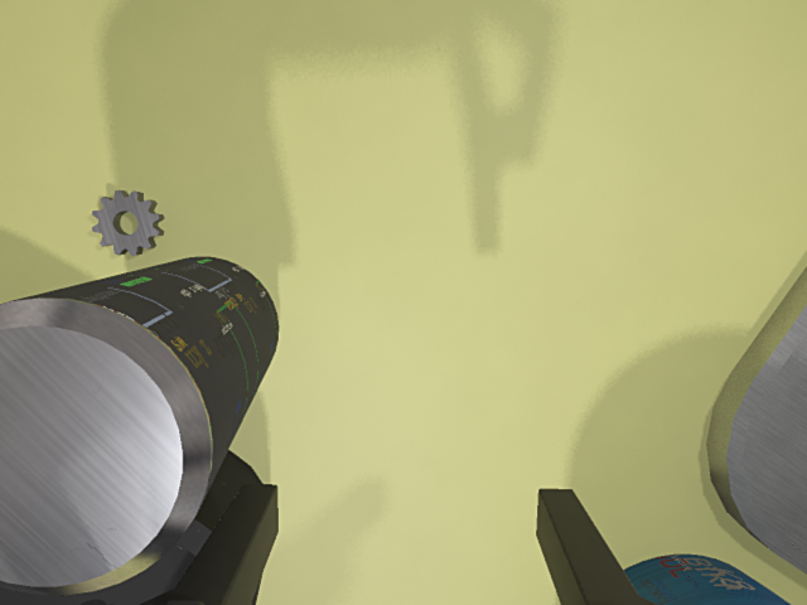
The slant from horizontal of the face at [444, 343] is 0 degrees.
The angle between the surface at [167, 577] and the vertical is 90 degrees.
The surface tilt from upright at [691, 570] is 6 degrees.
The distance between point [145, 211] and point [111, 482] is 13.8 cm.
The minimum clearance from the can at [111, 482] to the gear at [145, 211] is 0.8 cm.
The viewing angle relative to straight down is 9 degrees.
